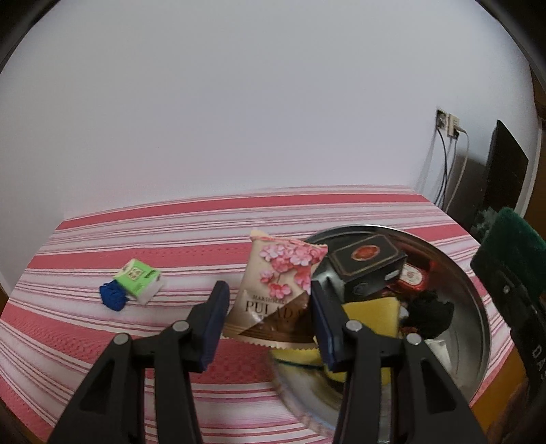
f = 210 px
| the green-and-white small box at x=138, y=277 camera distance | 23.8 cm |
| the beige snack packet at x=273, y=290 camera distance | 11.4 cm |
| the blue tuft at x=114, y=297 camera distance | 21.0 cm |
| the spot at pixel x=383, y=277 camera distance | 22.2 cm |
